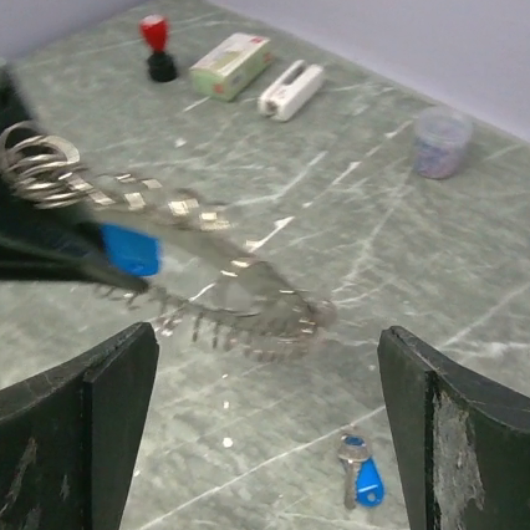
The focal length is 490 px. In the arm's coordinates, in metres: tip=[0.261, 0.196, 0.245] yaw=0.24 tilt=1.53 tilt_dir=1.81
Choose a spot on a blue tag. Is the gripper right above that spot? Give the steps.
Blue tag: pixel (132, 251)
Spot straight below the gripper: (284, 505)
Gap right in the picture ≈ -0.068 m
Gap up in the picture ≈ 0.067 m
Picture right, in the arm's axes = (cos(yaw), sin(yaw)) = (cos(0.24), sin(0.24)) = (0.971, 0.238)
Picture up, in the arm's axes = (-sin(yaw), cos(yaw)) = (-0.238, 0.971)
Move = gap right * picture right + gap up * picture up = -0.068 * (0.971, 0.238) + 0.067 * (-0.238, 0.971) = (-0.082, 0.049) m
Goal = tip + move = (0.261, 0.196) + (-0.082, 0.049) = (0.179, 0.245) m
Length of the move = sqrt((-0.082)^2 + 0.049^2) = 0.096 m
Lined up (within 0.02 m)? 0.096 >= 0.02, so no
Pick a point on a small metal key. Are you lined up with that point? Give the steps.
Small metal key: pixel (353, 450)
Spot straight below the gripper: (284, 505)
Gap right in the picture ≈ 0.051 m
Gap up in the picture ≈ 0.038 m
Picture right, in the arm's axes = (cos(yaw), sin(yaw)) = (cos(0.24), sin(0.24)) = (0.971, 0.238)
Picture up, in the arm's axes = (-sin(yaw), cos(yaw)) = (-0.238, 0.971)
Move = gap right * picture right + gap up * picture up = 0.051 * (0.971, 0.238) + 0.038 * (-0.238, 0.971) = (0.040, 0.049) m
Goal = tip + move = (0.261, 0.196) + (0.040, 0.049) = (0.301, 0.245) m
Length of the move = sqrt(0.040^2 + 0.049^2) = 0.063 m
Lined up (within 0.02 m)? 0.063 >= 0.02, so no
